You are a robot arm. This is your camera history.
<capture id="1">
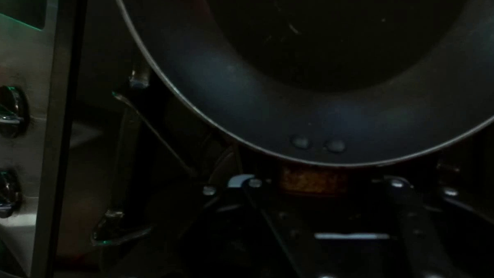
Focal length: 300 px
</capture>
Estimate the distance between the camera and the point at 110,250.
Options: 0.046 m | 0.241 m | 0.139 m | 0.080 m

0.241 m

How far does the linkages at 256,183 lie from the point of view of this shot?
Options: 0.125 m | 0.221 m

0.125 m

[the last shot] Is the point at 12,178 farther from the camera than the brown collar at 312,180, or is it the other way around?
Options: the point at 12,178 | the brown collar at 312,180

the point at 12,178

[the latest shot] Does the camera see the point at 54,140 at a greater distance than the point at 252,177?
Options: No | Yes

Yes

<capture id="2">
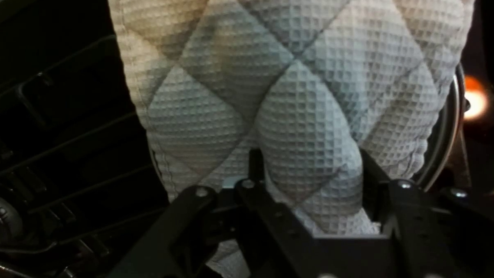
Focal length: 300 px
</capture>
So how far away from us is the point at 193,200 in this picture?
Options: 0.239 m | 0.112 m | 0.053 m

0.112 m

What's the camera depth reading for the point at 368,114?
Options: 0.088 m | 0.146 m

0.146 m

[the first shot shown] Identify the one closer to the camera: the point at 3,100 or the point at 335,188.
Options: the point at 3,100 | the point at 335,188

the point at 335,188

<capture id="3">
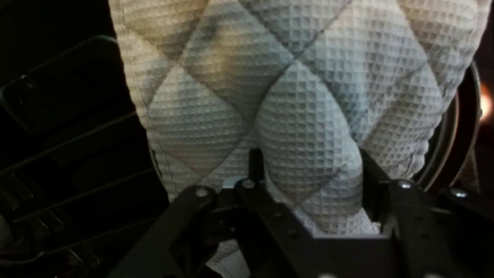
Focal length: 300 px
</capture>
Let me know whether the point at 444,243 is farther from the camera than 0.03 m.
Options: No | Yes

Yes

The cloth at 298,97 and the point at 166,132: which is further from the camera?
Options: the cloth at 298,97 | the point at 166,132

the point at 166,132

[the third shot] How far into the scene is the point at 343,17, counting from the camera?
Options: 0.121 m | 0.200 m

0.121 m

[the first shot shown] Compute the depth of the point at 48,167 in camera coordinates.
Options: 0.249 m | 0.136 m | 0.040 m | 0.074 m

0.249 m

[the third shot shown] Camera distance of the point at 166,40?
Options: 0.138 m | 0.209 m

0.138 m

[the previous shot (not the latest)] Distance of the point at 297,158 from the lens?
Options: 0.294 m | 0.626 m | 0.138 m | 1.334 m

0.138 m

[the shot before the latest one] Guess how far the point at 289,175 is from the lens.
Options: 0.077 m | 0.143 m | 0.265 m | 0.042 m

0.143 m

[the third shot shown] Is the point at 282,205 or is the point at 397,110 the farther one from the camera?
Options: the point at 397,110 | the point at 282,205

the point at 397,110

